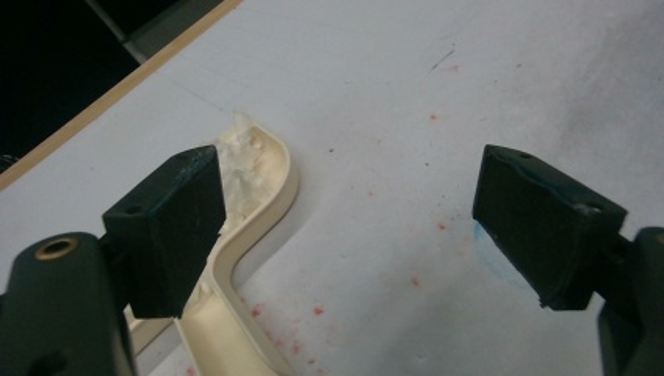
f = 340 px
**Question:** From this vantage point, how far off is pixel 260,315?
A: 165 mm B: 260 mm C: 648 mm D: 411 mm
**Answer:** A: 165 mm

**Question:** Which is farther out, pixel 609,253 or pixel 10,163?
A: pixel 609,253 B: pixel 10,163
**Answer:** B: pixel 10,163

**Question:** What is the true 3D distance from pixel 479,345 to pixel 169,242?
A: 116 mm B: 166 mm
**Answer:** A: 116 mm

**Question:** Let me know the depth of pixel 169,242.
A: 128 mm B: 43 mm C: 74 mm
**Answer:** C: 74 mm

**Question:** What's the depth of pixel 249,271 in this frame?
A: 182 mm B: 92 mm C: 66 mm D: 129 mm
**Answer:** A: 182 mm

**Question:** pixel 268,176 further than 500 mm from cam
A: Yes B: No
**Answer:** B: No

**Question:** How far does the camera sit from pixel 479,345?
A: 128 mm B: 211 mm
**Answer:** A: 128 mm

